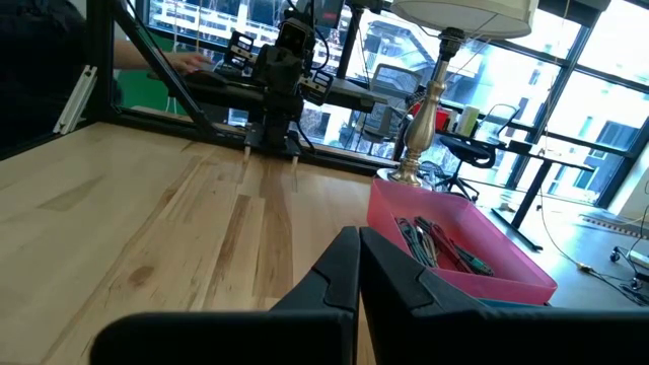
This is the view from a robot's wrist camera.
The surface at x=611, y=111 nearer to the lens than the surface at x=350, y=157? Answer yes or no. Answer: No
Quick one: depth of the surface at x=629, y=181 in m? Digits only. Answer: 4.12
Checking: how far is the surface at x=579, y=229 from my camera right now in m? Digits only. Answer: 3.58
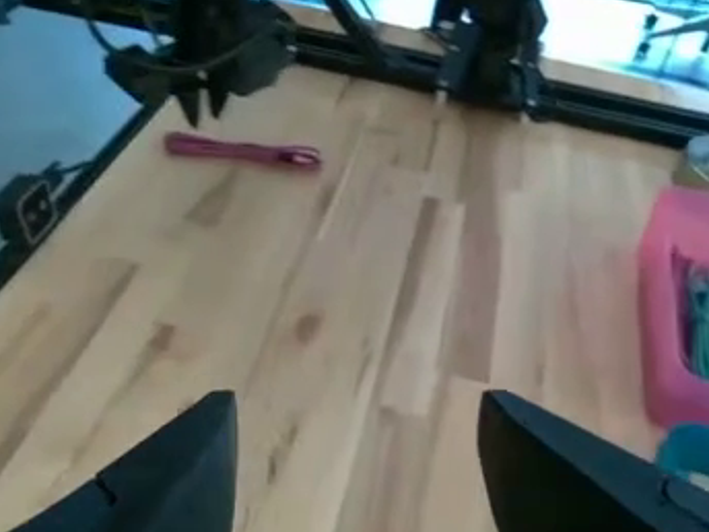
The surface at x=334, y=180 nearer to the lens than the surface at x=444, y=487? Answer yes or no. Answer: No
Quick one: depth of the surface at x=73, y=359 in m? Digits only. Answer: 0.49
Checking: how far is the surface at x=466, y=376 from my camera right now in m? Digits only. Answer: 0.54
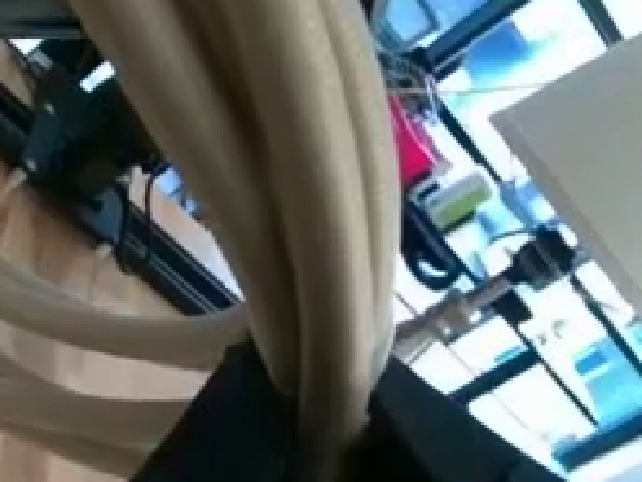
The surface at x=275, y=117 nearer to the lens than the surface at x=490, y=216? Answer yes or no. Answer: Yes
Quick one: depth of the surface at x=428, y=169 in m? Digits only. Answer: 2.59
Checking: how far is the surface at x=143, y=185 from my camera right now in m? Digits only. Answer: 0.89
